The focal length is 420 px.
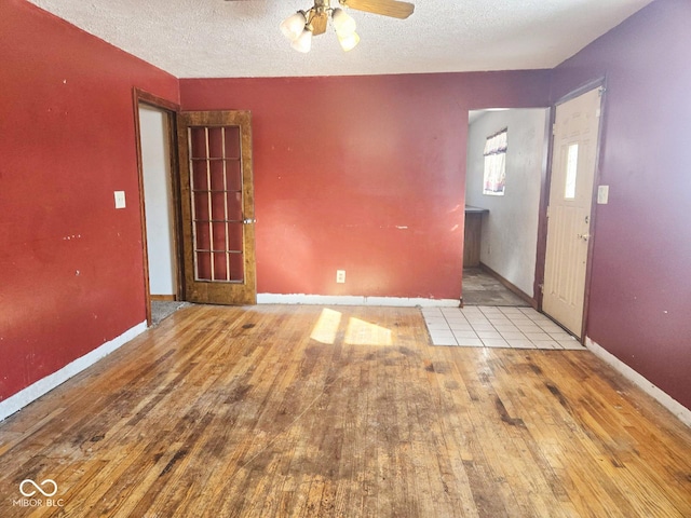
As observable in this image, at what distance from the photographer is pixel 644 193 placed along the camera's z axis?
2.71m

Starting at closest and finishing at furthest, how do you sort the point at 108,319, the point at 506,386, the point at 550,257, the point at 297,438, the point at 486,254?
the point at 297,438
the point at 506,386
the point at 108,319
the point at 550,257
the point at 486,254

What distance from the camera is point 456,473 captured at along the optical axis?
191cm

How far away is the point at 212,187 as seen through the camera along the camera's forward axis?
464 cm

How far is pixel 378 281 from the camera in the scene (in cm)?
465

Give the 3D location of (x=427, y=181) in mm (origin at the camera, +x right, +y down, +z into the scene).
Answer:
(862, -817, 4453)

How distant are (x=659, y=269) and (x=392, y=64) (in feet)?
9.07

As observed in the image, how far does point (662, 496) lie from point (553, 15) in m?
2.84

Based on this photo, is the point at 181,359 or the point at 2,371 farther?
the point at 181,359

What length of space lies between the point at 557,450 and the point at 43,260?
3166mm

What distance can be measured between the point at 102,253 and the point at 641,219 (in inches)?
151

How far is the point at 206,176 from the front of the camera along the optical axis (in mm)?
4602

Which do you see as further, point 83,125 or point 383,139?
point 383,139

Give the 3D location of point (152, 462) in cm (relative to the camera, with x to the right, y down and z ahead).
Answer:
(-90, 96, 198)

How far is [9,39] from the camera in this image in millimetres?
2426

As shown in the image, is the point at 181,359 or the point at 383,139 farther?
the point at 383,139

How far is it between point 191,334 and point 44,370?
1.21 metres

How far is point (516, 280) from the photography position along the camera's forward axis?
513 cm

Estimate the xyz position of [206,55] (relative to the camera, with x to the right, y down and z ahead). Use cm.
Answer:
(-122, -178, 369)

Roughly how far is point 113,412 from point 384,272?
292cm

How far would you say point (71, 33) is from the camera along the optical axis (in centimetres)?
289

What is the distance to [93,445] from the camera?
6.91ft

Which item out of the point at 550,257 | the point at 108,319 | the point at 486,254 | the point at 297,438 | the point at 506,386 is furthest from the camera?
the point at 486,254
